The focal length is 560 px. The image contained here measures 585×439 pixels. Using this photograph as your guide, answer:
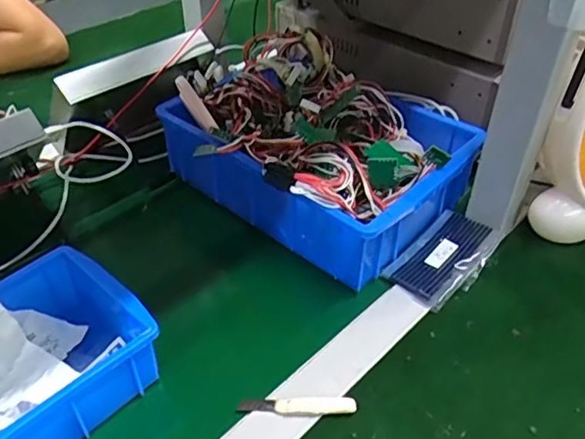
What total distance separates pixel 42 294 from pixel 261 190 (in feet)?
0.690

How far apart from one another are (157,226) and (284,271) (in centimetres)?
17.8

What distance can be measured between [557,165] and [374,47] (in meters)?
0.262

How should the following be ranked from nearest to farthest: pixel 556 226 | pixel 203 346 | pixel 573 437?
pixel 573 437, pixel 556 226, pixel 203 346

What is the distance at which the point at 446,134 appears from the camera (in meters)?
0.583

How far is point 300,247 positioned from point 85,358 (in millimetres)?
213

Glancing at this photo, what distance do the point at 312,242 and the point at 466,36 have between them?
0.273 meters

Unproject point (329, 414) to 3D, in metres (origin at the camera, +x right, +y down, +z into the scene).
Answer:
(0.027, 0.144, 0.416)

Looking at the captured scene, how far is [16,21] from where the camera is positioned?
77.5cm

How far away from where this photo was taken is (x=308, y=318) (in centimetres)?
60.8

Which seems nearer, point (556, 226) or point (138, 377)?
point (138, 377)

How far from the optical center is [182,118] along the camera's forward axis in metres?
0.568

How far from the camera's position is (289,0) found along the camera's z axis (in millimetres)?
737

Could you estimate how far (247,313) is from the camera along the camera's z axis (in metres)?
0.655

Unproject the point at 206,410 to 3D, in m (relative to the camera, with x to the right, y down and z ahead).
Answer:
(-0.110, 0.244, 0.719)

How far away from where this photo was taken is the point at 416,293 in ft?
1.646

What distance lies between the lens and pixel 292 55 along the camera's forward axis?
737mm

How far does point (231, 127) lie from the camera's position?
57.7 cm

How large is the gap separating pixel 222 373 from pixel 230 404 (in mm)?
42

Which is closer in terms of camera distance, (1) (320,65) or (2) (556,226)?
(2) (556,226)

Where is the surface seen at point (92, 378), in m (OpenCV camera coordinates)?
(-0.138, 0.110, 0.388)

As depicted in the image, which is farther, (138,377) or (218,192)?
(218,192)

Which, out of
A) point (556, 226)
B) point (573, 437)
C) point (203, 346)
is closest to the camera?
point (573, 437)
